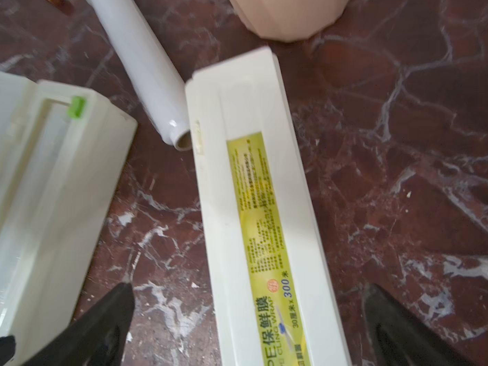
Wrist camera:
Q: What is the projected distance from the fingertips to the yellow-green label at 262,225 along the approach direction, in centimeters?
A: 7.2 cm
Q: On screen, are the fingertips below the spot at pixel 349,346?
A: no
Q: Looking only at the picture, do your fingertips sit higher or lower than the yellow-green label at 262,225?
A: lower
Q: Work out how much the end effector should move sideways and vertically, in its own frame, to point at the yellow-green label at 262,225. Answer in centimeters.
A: 1.2 cm right; 2.9 cm down
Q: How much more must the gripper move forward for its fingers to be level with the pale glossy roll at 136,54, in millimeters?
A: 253 mm
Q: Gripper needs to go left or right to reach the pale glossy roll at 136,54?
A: left
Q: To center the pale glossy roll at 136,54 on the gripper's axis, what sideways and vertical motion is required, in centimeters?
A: 13.9 cm left; 6.9 cm up
